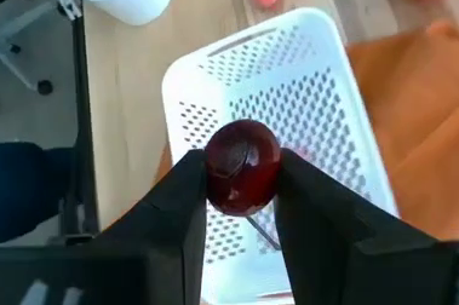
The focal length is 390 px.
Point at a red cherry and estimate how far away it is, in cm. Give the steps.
Position in the image: (242, 150)
Edges: (242, 120), (242, 216)
Size in pixels = 216 − 120 = 96 px
Physical size ≈ 2.3 cm
Depth = focal length × physical size / size in pixels = 390 × 2.3 / 96 = 9.3 cm
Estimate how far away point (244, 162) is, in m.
0.090
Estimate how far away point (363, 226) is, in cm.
6.3
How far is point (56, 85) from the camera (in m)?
1.780
